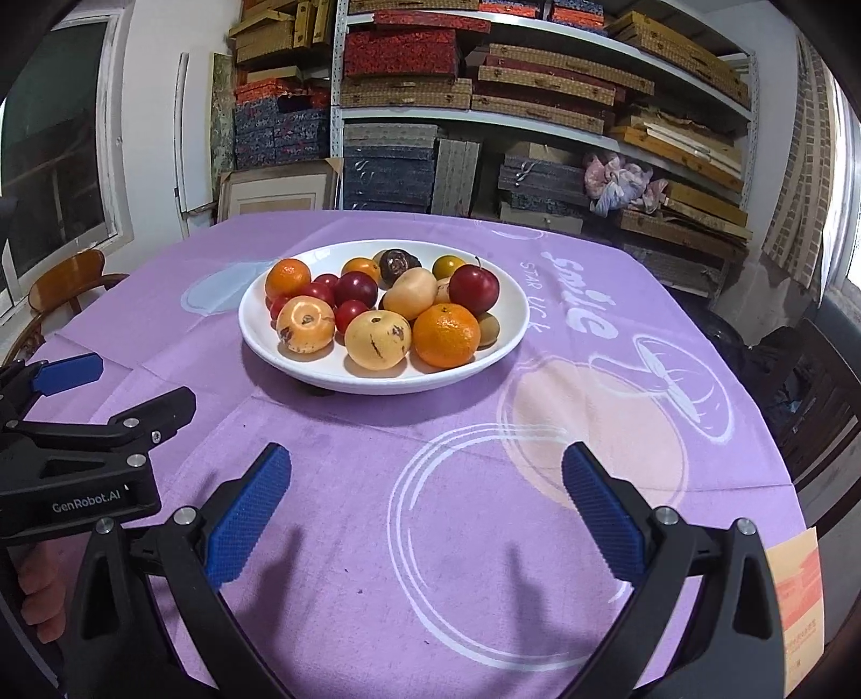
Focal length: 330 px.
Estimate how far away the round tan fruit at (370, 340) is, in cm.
22.7
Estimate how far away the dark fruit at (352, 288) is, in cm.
29.2
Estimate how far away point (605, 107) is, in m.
0.888
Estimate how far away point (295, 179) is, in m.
1.187
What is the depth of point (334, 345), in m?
0.259
